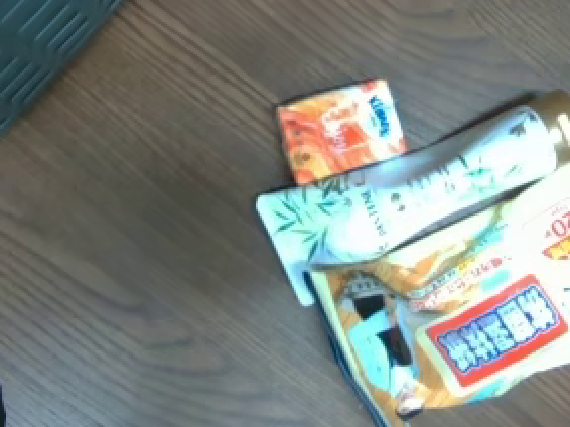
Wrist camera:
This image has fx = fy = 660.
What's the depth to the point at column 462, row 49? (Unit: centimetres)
43.8 centimetres

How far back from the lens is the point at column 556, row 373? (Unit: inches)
17.7 inches

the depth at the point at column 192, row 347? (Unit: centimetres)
44.7 centimetres

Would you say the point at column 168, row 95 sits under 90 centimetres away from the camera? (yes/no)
Yes

